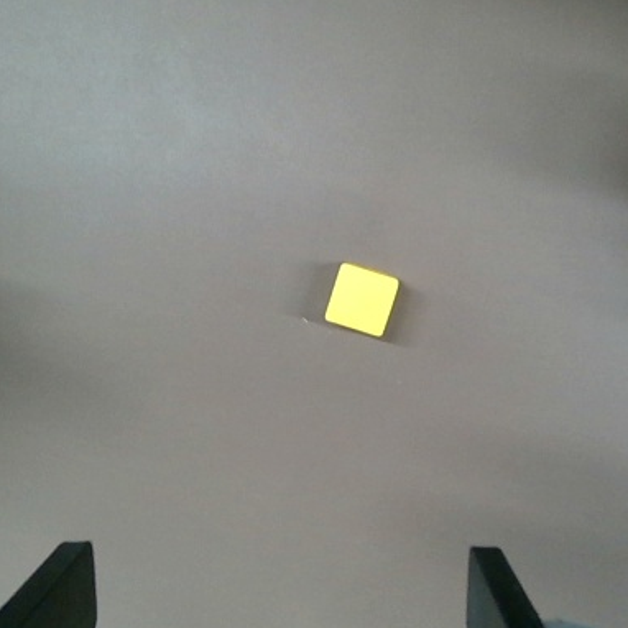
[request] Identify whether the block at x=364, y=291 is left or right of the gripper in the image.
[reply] Right
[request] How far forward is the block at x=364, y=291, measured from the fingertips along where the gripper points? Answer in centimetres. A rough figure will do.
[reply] Approximately 37 centimetres
